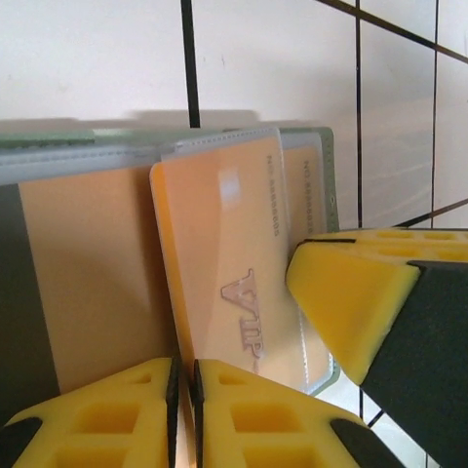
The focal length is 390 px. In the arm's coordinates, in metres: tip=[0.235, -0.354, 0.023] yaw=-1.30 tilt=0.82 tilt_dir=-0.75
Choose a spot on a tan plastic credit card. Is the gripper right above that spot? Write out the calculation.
Tan plastic credit card: at (219, 199)
Going straight down, the gripper lands at: (183, 375)
Error right in the picture ≈ 0.014 m
Error up in the picture ≈ 0.044 m
Picture right, in the arm's axes = (cos(yaw), sin(yaw)) = (cos(-1.30), sin(-1.30)) = (0.267, -0.964)
Picture up, in the arm's axes = (-sin(yaw), cos(yaw)) = (0.964, 0.267)
Move = error right × picture right + error up × picture up = 0.014 × (0.267, -0.964) + 0.044 × (0.964, 0.267) = (0.046, -0.002) m
Target = tip + move = (0.235, -0.354) + (0.046, -0.002) = (0.281, -0.356) m
Distance to move = √(0.046² + (-0.002)²) = 0.046 m
Lined up (within 0.02 m)? 0.046 ≥ 0.02, so no
